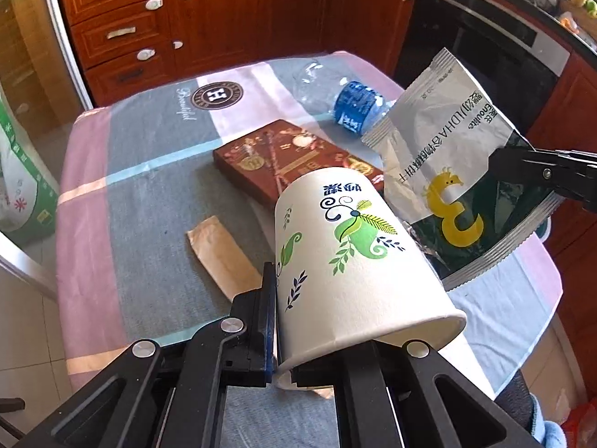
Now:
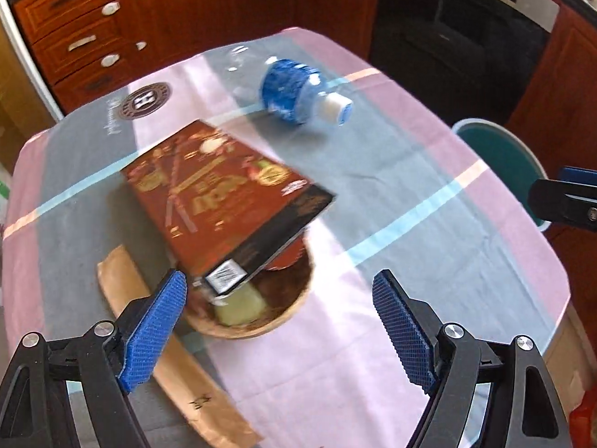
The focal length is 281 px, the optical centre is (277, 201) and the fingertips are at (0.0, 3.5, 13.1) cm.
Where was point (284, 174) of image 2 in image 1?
[369, 169]
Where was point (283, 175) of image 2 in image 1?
[369, 169]
